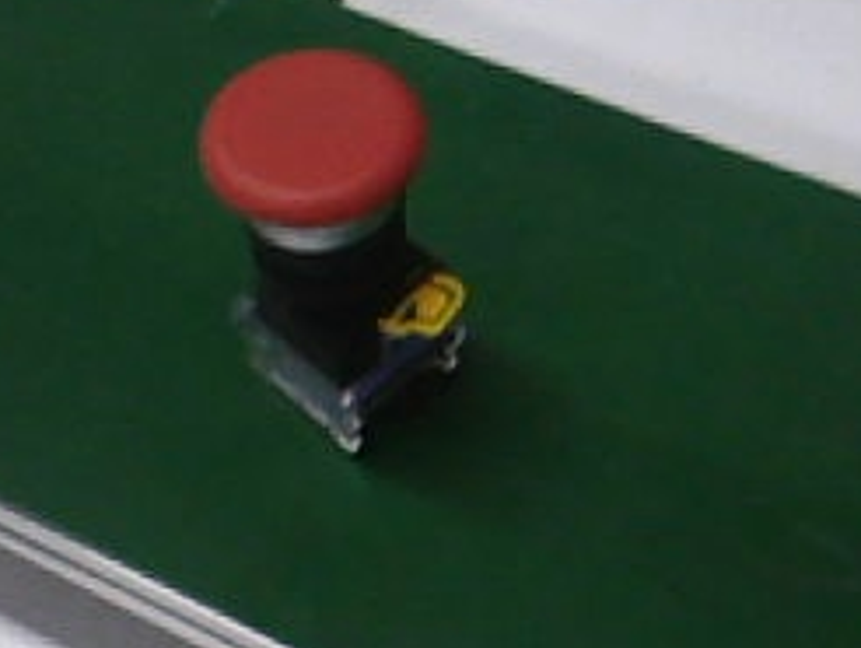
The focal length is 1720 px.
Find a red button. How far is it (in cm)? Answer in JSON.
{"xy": [316, 138], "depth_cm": 29.0}
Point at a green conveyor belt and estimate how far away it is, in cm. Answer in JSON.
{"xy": [789, 471], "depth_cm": 33.2}
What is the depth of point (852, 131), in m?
0.458
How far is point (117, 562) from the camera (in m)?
0.330
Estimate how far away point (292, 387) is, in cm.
33.7
